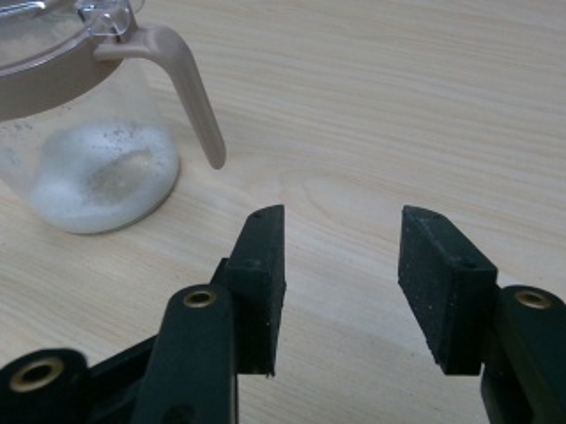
Operator: Could you estimate how far the point at <407, 285> is from the camera in millimetres? Number only.
Robot: 93
Operator: Find the depth of the point at <43, 260>. Give it in millimetres. Number only.
Robot: 198
Operator: Which object lies further away from the lens, the point at <89, 188> or the point at <464, 251>?
Robot: point at <89, 188>
Operator: I want to know how far the point at <520, 52> is from the camera. Give it in millimetres. Number only.
Robot: 273
Operator: The point at <61, 370> or the point at <455, 159>, which one's closer?
Robot: point at <61, 370>
